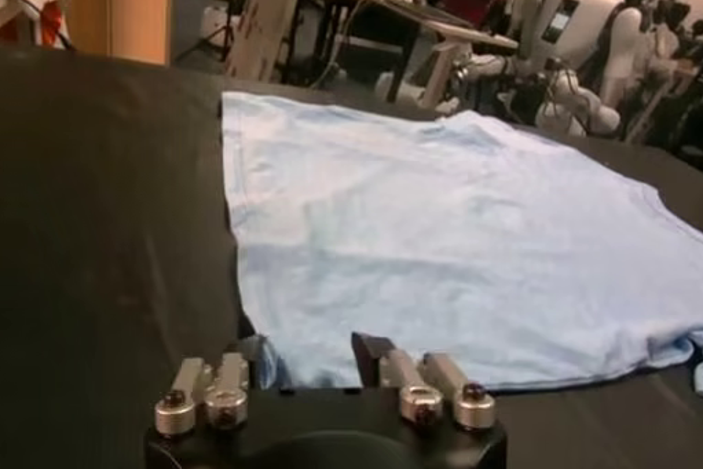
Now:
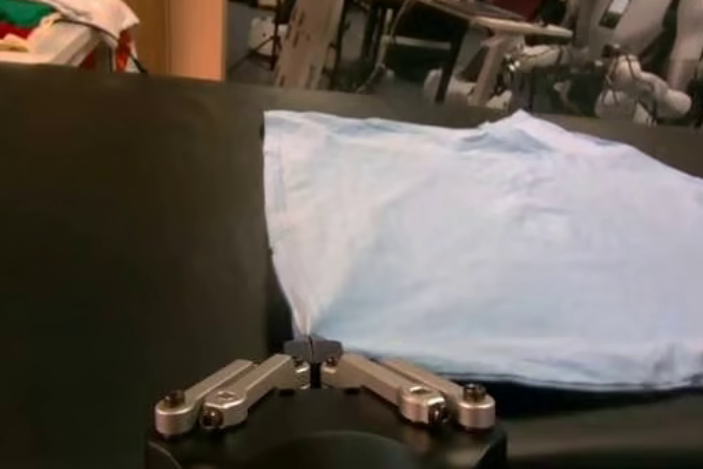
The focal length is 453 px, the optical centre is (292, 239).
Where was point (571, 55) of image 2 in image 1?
[515, 66]
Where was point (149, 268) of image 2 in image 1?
[25, 287]
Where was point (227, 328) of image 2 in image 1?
[119, 368]
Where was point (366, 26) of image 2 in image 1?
[320, 23]
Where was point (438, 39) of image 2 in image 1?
[390, 42]
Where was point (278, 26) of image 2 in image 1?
[231, 17]
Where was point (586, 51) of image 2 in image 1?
[529, 63]
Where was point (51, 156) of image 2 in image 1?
out of view
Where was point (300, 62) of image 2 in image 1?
[252, 55]
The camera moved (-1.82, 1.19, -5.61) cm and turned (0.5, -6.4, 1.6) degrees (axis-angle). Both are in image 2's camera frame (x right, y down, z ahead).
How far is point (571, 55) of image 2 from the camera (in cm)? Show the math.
Same point in image 1: (515, 66)
Lens distortion: small
With the camera's turn undone = (515, 66) rotated by (-0.5, 6.4, -1.6) degrees = (576, 52)
Disparity in x = 576 - 571 = 5 px, too small to triangulate
Depth by eye ~ 197.6 cm
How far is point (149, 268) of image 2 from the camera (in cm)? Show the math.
Same point in image 1: (25, 287)
Lens distortion: small
With the camera's turn undone = (25, 287) rotated by (-0.5, 6.4, -1.6) degrees = (90, 295)
Disparity in x = 90 - 149 = -59 px
Pixels from centre = 90 - 292 = -202 px
Depth = (focal length * move right - pixels from centre * move ahead) / disparity = (453 * (-1.82) - (-202) * (-5.61)) / (-59) = (-824.46 - 1133.22) / (-59) = -1957.68 / (-59) = 33.2 cm
